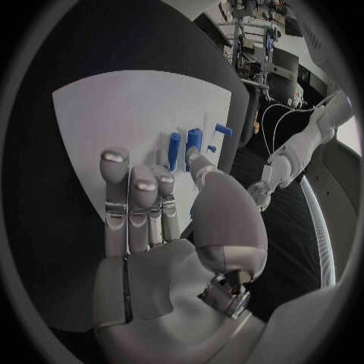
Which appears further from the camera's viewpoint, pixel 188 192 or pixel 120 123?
pixel 188 192

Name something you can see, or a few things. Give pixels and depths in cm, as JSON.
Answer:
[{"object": "blue cylinder", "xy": [194, 139], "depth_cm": 15.6}]

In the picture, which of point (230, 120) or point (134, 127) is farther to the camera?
point (230, 120)

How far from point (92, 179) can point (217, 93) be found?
277 millimetres

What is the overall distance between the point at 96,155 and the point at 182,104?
0.13 meters

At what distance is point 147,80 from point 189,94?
78 mm

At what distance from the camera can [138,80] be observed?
85 mm

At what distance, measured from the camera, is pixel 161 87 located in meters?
0.11

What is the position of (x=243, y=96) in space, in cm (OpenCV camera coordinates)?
(31.9, -33.8, 37.5)

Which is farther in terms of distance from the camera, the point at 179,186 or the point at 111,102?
the point at 179,186

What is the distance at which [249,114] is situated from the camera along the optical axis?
3.491 feet

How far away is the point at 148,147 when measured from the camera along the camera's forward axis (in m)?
0.13

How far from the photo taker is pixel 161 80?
0.341 feet

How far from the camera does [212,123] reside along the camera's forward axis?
233 millimetres

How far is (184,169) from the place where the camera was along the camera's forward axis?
0.22m

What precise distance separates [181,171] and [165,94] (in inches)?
4.84

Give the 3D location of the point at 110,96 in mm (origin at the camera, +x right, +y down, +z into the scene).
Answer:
(-67, -67, 73)

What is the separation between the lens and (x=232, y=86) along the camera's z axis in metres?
0.25
